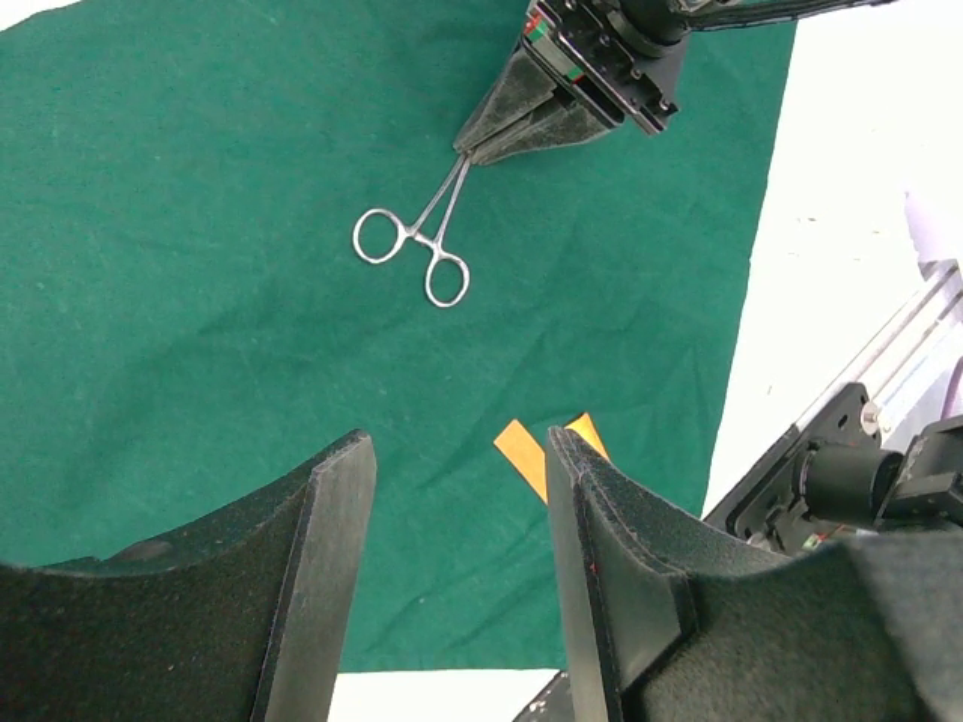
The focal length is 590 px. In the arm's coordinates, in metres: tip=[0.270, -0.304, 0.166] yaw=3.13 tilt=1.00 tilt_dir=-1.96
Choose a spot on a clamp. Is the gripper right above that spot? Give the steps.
Clamp: at (437, 247)
Going straight down, the gripper lands at: (313, 415)
Error right in the image ~ 0.063 m
Error up in the image ~ 0.086 m
Image right, in the arm's axes = (cos(yaw), sin(yaw)) = (cos(3.13), sin(3.13)) = (-1.000, 0.012)
Image up, in the arm's axes = (-sin(yaw), cos(yaw)) = (-0.012, -1.000)
Move = error right * image right + error up * image up = 0.063 * (-1.000, 0.012) + 0.086 * (-0.012, -1.000) = (-0.064, -0.085) m
New position = tip + move = (0.270, -0.304) + (-0.064, -0.085) = (0.206, -0.389) m
Distance to move = sqrt((-0.064)**2 + (-0.085)**2) = 0.106 m
Lined up (within 0.02 m)? 0.106 >= 0.02, so no
